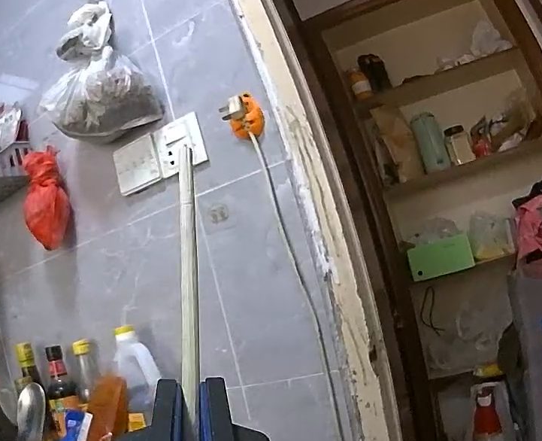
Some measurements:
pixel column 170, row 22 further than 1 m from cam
no

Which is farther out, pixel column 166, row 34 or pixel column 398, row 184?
pixel column 398, row 184

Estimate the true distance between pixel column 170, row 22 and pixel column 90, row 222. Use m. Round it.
0.39 m

